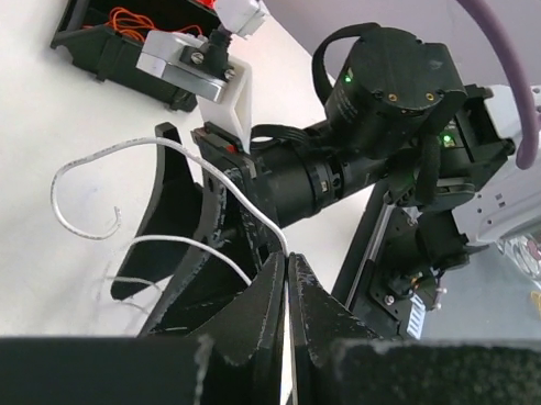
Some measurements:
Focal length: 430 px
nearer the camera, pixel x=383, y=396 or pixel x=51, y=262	Pixel x=383, y=396
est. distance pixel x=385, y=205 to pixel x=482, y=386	70.8 centimeters
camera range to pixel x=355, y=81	22.3 centimeters
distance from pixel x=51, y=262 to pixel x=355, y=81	31.9 centimeters
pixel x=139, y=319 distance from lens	41.6 centimeters
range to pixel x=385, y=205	71.7 centimeters
